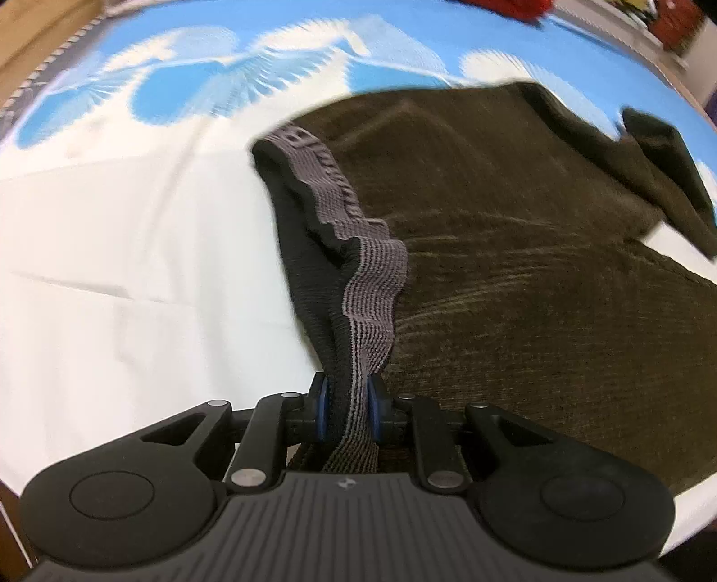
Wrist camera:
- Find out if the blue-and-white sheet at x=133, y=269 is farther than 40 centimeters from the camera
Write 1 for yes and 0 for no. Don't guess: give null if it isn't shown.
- 0
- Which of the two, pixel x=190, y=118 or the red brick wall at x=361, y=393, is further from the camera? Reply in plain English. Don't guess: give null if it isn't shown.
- null
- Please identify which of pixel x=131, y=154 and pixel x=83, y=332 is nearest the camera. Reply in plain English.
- Pretty sure it's pixel x=83, y=332.
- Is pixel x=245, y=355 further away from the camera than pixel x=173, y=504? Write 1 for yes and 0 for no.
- 1
